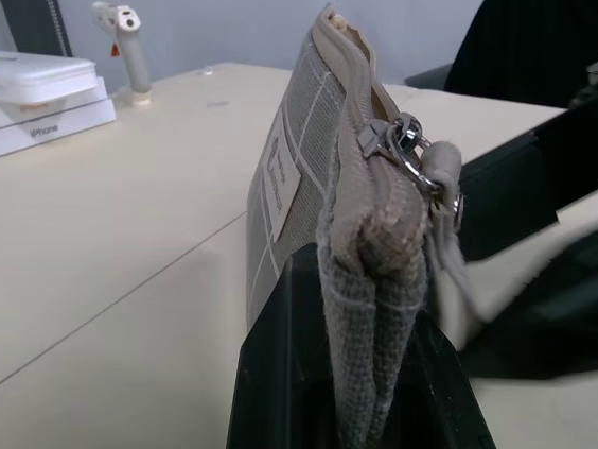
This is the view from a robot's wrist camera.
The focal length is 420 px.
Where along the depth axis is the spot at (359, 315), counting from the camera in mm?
Roughly 55mm
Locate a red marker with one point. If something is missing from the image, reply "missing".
missing
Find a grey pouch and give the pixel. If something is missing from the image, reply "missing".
(302, 157)
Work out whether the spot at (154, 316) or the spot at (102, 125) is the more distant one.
The spot at (102, 125)
